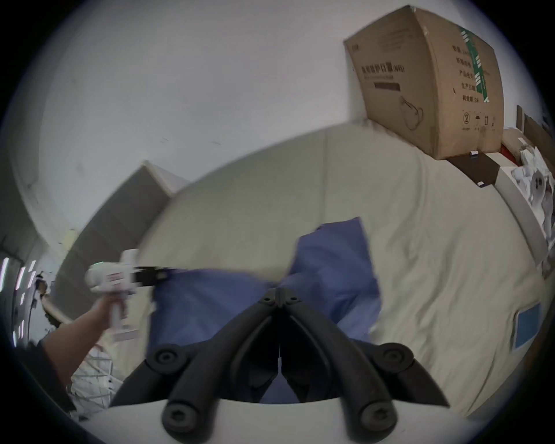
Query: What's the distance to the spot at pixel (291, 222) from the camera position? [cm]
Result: 38.4 cm.
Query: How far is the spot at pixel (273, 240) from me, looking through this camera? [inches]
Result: 14.3 in.
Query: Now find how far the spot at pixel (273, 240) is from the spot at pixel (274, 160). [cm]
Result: 46.4 cm.
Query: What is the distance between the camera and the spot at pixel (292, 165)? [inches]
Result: 23.5 in.
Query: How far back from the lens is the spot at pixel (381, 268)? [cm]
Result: 22.5 cm.
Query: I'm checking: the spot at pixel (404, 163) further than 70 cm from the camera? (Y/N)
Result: N.
